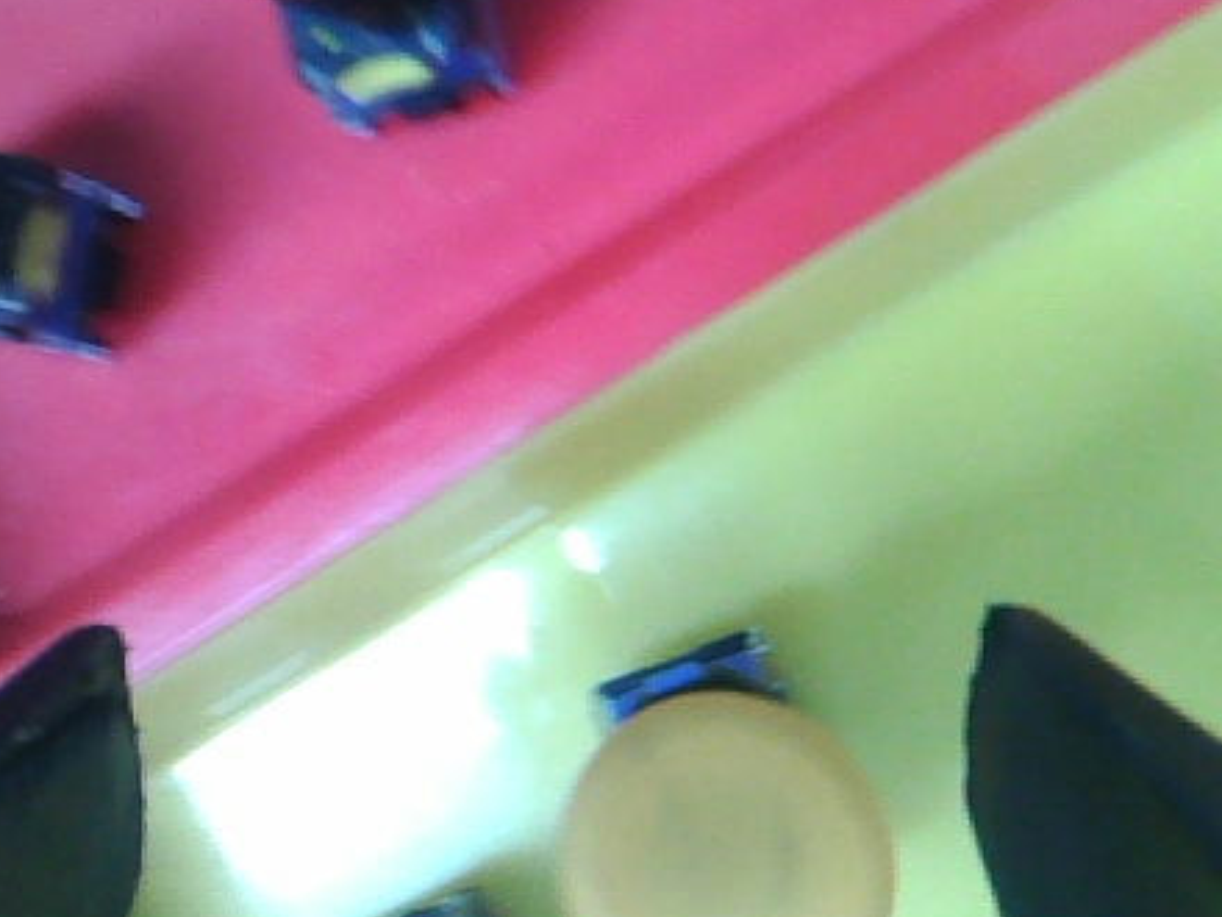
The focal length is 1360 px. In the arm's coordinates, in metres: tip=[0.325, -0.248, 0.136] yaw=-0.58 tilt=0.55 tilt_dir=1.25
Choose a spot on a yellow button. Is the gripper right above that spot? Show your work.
Yellow button: at (726, 837)
Where the gripper would land: (643, 682)
Offset right in the image ~ 0.010 m
Offset up in the image ~ -0.016 m
Image right, in the arm's axes = (cos(yaw), sin(yaw)) = (cos(-0.58), sin(-0.58)) = (0.836, -0.548)
Image up, in the arm's axes = (-sin(yaw), cos(yaw)) = (0.548, 0.836)
Move = offset right * image right + offset up * image up = 0.010 * (0.836, -0.548) + (-0.016) * (0.548, 0.836) = (0.000, -0.019) m
Target = tip + move = (0.325, -0.248) + (0.000, -0.019) = (0.325, -0.267) m
Distance to move = sqrt(0.000**2 + (-0.019)**2) = 0.019 m
Lined up (within 0.02 m)? 0.019 < 0.02, so yes
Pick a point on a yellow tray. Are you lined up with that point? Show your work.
Yellow tray: at (1120, 387)
Where the gripper would land: (643, 682)
Offset right in the image ~ 0.071 m
Offset up in the image ~ 0.041 m
Image right, in the arm's axes = (cos(yaw), sin(yaw)) = (cos(-0.58), sin(-0.58)) = (0.836, -0.548)
Image up, in the arm's axes = (-sin(yaw), cos(yaw)) = (0.548, 0.836)
Move = offset right * image right + offset up * image up = 0.071 * (0.836, -0.548) + 0.041 * (0.548, 0.836) = (0.082, -0.005) m
Target = tip + move = (0.325, -0.248) + (0.082, -0.005) = (0.407, -0.253) m
Distance to move = sqrt(0.082**2 + (-0.005)**2) = 0.082 m
Lined up (within 0.02 m)? 0.082 >= 0.02, so no
